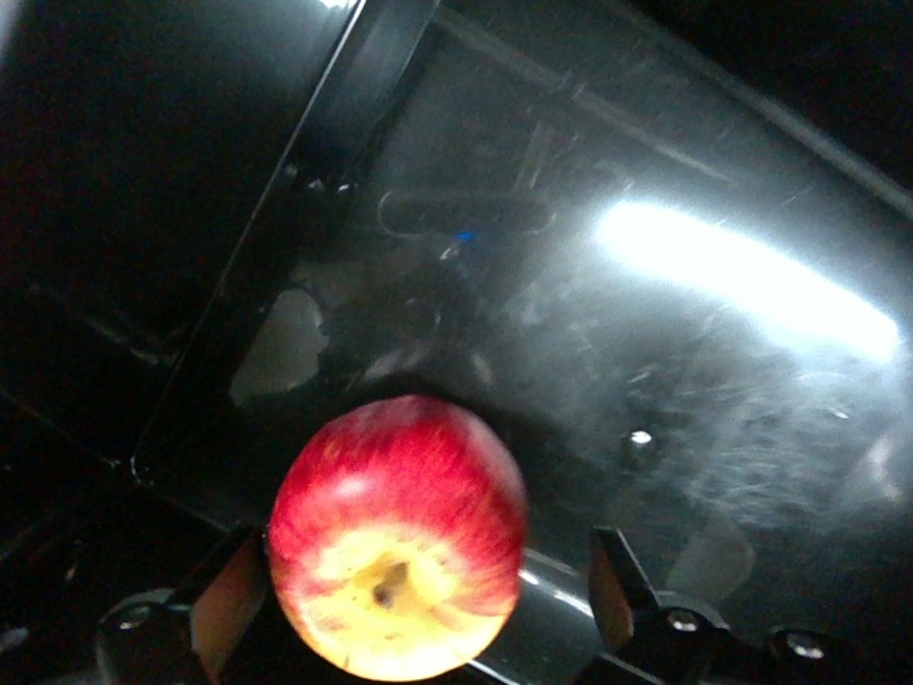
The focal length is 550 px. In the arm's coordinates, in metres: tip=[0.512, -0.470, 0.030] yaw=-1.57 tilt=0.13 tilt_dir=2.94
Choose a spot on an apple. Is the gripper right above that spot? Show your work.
Apple: pixel (397, 524)
Where the gripper would land: (426, 557)
Gap right in the image ≈ -0.003 m
Gap up in the image ≈ 0.028 m
Image right, in the arm's axes = (cos(yaw), sin(yaw)) = (cos(-1.57), sin(-1.57)) = (0.001, -1.000)
Image up, in the arm's axes = (-sin(yaw), cos(yaw)) = (1.000, 0.001)
Move = gap right × image right + gap up × image up = -0.003 × (0.001, -1.000) + 0.028 × (1.000, 0.001) = (0.028, 0.003) m
Goal = tip + move = (0.512, -0.470) + (0.028, 0.003) = (0.540, -0.467) m
Length of the move = √(0.028² + 0.003²) = 0.028 m
Lined up (within 0.02 m)? 0.028 ≥ 0.02, so no
